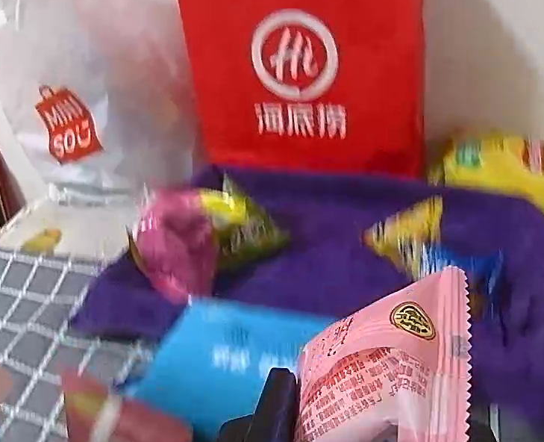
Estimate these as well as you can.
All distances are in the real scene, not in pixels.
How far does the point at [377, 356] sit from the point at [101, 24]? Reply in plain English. distance from the point at [101, 24] to the point at [377, 356] is roughly 457 millimetres
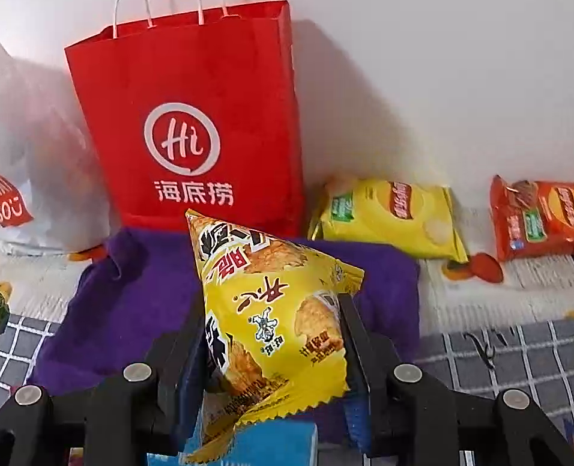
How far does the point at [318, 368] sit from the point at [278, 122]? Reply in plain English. distance from the point at [278, 122] to the point at [318, 368] is roughly 268 millimetres
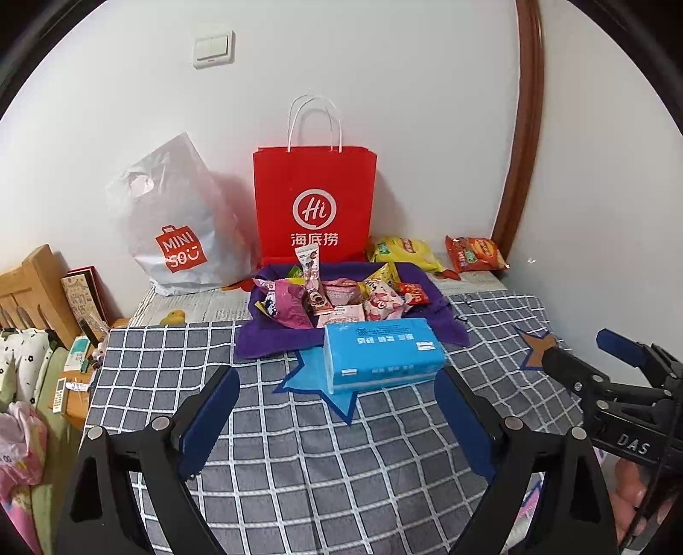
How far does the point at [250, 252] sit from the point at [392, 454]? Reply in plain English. distance from the point at [392, 454] to the point at [250, 252] is roughly 471 millimetres
